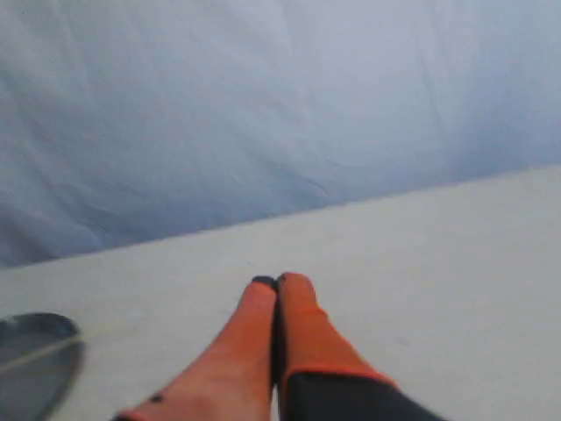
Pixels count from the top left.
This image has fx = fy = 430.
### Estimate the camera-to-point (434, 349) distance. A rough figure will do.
40 centimeters

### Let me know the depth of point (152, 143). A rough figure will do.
75 centimeters

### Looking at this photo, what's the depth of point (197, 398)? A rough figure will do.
6 centimeters

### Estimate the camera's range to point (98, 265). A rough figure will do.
73 centimeters

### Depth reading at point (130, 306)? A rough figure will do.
59 centimeters

